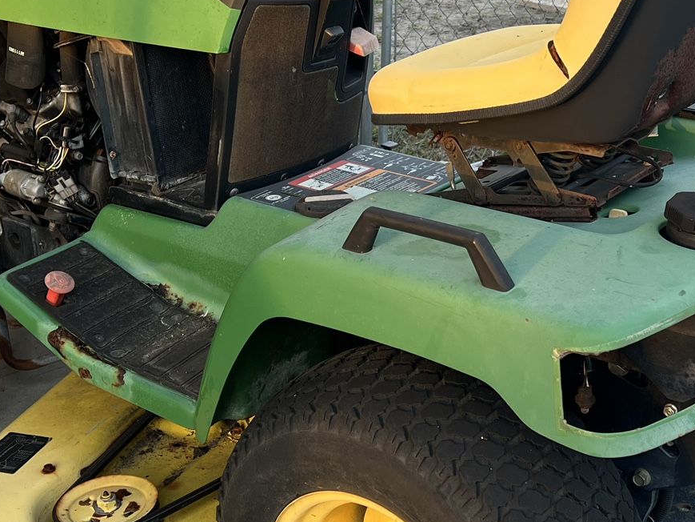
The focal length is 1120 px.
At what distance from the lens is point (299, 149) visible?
2811mm

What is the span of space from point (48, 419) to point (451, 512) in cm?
134

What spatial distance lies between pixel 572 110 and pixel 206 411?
34.6 inches

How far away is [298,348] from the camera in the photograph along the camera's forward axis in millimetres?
2203

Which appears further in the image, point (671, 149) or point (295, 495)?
point (671, 149)

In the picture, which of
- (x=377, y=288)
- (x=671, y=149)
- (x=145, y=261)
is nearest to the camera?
(x=377, y=288)

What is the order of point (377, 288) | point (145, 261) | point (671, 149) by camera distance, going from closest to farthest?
1. point (377, 288)
2. point (671, 149)
3. point (145, 261)

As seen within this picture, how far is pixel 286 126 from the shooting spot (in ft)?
8.99

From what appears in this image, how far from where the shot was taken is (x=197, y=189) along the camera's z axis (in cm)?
278

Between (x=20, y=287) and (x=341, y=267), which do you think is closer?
(x=341, y=267)

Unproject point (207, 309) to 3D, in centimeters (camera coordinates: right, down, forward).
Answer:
(-32, 11, 265)

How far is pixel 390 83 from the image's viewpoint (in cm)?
210

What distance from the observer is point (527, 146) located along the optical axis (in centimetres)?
200

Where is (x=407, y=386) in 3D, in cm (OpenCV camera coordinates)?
(10, 20, 180)

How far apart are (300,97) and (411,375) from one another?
43.9 inches

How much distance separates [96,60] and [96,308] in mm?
590

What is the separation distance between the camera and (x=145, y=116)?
270cm

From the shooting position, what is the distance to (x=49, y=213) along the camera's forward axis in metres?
3.03

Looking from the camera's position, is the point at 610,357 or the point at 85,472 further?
the point at 85,472

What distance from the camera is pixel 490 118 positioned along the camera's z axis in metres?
1.94

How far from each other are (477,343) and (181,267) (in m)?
1.23

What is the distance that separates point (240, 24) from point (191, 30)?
107mm

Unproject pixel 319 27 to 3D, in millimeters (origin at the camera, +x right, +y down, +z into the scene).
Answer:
(-64, -561, 2709)
